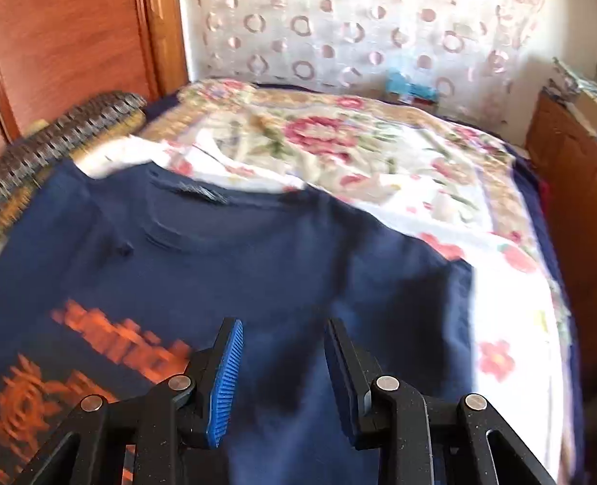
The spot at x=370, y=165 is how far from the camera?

798 mm.

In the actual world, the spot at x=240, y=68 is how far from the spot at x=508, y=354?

2177 mm.

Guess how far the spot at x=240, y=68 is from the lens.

1822 mm.

